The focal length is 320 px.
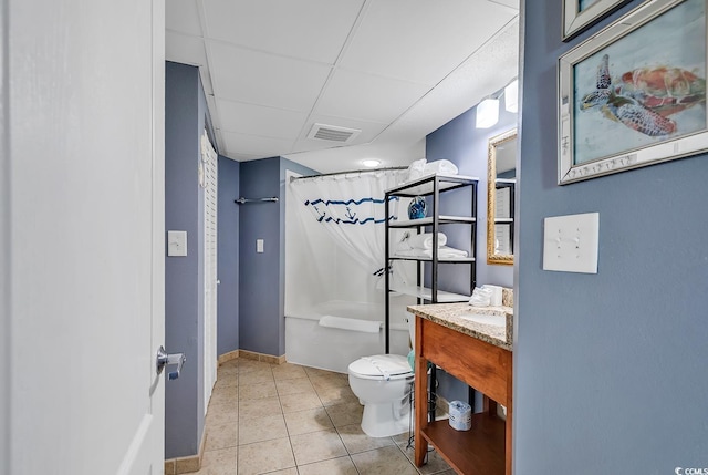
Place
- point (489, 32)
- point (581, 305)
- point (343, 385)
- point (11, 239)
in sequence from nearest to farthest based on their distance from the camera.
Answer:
point (11, 239), point (581, 305), point (489, 32), point (343, 385)

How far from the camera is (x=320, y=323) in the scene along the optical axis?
10.2 feet

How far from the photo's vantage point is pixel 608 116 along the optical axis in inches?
25.9

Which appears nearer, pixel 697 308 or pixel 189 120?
pixel 697 308

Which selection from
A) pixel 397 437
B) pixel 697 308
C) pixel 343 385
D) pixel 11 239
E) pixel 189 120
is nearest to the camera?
pixel 11 239

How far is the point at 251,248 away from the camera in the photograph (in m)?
3.38

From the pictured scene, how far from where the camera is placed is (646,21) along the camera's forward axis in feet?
1.91

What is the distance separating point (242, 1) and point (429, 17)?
2.43ft

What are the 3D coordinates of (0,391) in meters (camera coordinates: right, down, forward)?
(-0.29, 0.12, 0.26)

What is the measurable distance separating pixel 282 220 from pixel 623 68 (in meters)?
2.93

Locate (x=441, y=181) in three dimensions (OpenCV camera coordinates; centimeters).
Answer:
(57, -36, 206)

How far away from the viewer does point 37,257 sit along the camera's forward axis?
1.01 feet

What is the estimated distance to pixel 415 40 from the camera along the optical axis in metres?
1.45

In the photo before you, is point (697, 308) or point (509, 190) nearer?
point (697, 308)

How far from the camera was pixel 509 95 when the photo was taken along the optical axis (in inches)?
68.0

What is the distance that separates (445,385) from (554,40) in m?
2.21

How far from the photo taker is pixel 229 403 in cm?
242

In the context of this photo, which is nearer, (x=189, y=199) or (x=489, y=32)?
(x=489, y=32)

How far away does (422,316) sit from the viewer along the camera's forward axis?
1678 mm

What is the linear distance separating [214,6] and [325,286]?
2551 millimetres

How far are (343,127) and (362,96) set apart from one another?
523 millimetres

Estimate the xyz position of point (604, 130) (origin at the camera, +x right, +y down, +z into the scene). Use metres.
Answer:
(0.52, -0.22, 0.66)

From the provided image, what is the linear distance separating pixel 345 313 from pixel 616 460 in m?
2.75
